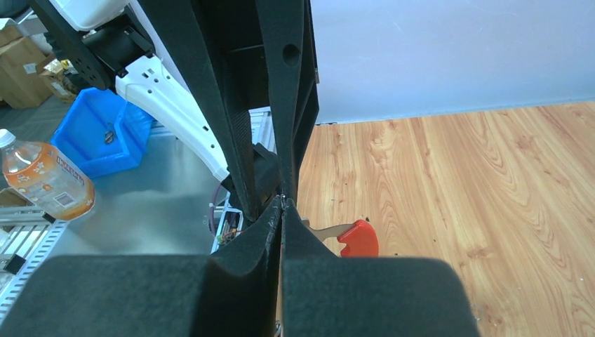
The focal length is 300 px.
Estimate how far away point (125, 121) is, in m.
0.67
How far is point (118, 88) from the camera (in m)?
0.40
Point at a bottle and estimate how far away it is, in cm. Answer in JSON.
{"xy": [45, 179], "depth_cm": 54.0}
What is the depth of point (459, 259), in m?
0.43
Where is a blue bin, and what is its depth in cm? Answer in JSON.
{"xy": [98, 134], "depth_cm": 77.2}
